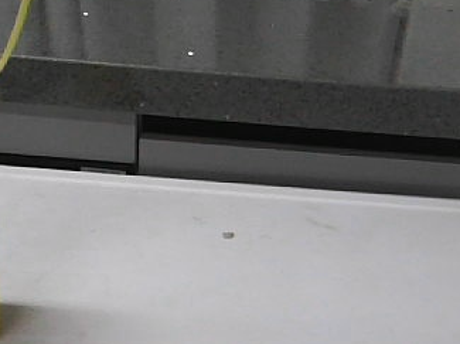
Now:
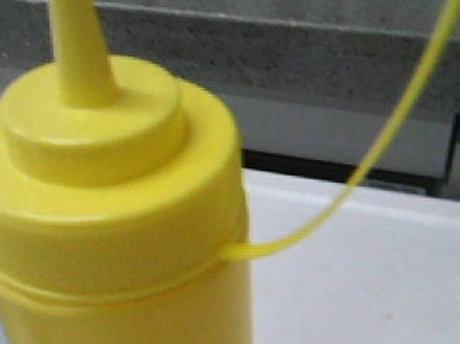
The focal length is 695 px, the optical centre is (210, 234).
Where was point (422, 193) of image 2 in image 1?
[123, 173]
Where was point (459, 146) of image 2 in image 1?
[141, 140]
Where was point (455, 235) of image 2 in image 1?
[140, 192]
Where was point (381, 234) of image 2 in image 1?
[93, 193]
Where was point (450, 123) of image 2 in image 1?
[134, 125]
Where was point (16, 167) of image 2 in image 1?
out of view
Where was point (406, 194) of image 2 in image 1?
[112, 174]
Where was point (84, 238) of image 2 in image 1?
out of view
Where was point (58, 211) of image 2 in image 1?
out of view
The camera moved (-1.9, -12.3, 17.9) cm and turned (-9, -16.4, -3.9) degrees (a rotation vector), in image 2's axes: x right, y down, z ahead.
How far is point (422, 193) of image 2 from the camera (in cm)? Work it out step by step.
Match in image 1: (123, 173)
Lens distortion: small
Without the rotation = (123, 173) rotated by (9, 16.4, 3.9) degrees = (332, 60)
Disparity in y = 60 - 193 = -133 px
Pixels from centre = 60 - 234 = -174 px
Depth = (focal length * move down - pixels from centre * move ahead) / disparity = (695 * (-12.3) - (-174) * 17.9) / (-133) = (-8548.5 - (-3114.6)) / (-133) = -5433.9 / (-133) = 40.9 cm
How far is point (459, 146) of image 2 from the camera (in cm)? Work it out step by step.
Match in image 1: (141, 140)
Lens distortion: small
Without the rotation = (141, 140) rotated by (9, 16.4, 3.9) degrees = (354, 25)
Disparity in y = 25 - 146 = -121 px
Pixels from centre = 25 - 234 = -209 px
Depth = (focal length * move down - pixels from centre * move ahead) / disparity = (695 * (-12.3) - (-209) * 17.9) / (-121) = (-8548.5 - (-3741.1)) / (-121) = -4807.4 / (-121) = 39.7 cm
